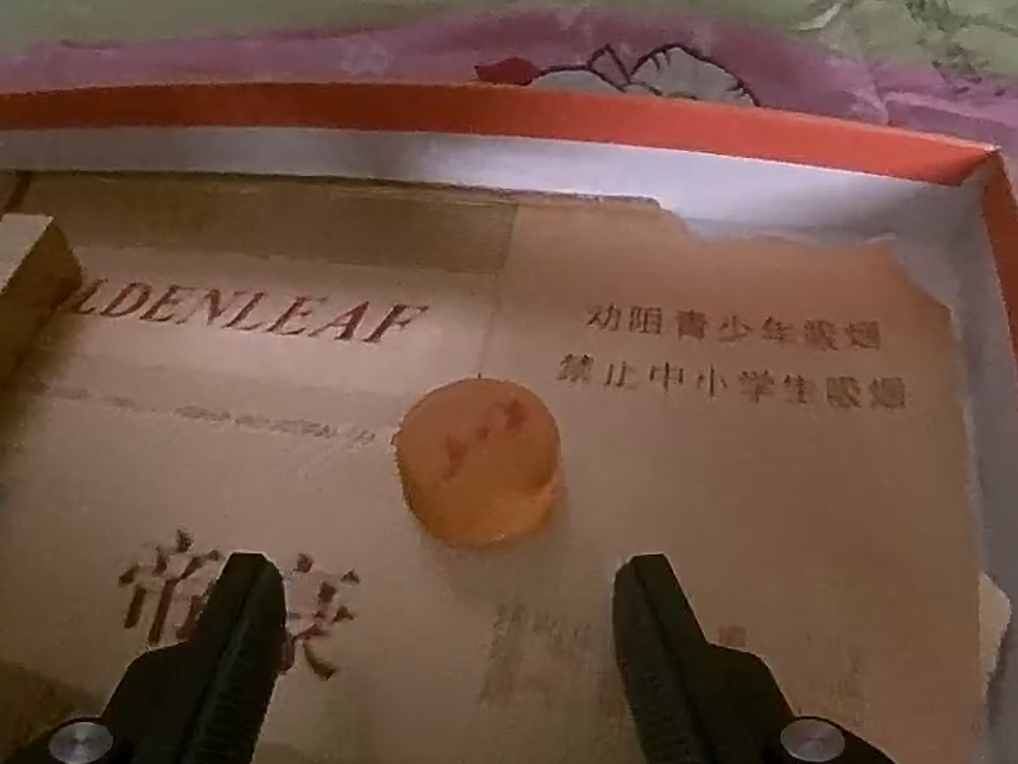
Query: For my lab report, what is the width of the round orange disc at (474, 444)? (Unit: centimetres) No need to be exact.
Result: About 3 cm across.
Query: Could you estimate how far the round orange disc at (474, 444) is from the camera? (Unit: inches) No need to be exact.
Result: The depth is 6 in.
